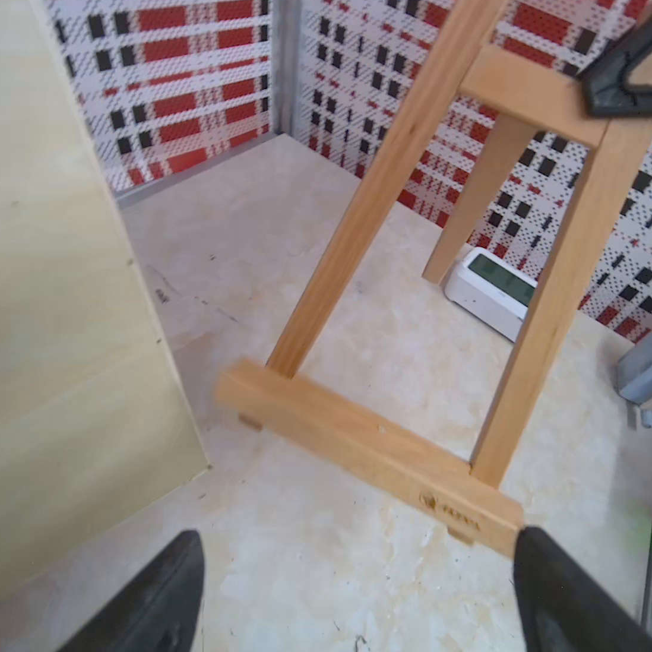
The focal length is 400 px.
Input: Align with the wooden strip at pixel (402, 464): left or right?
Output: right
Input: How far is the wooden strip at pixel (402, 464) in front of your fingers, counting only the direction they point?
Output: 10.2 cm
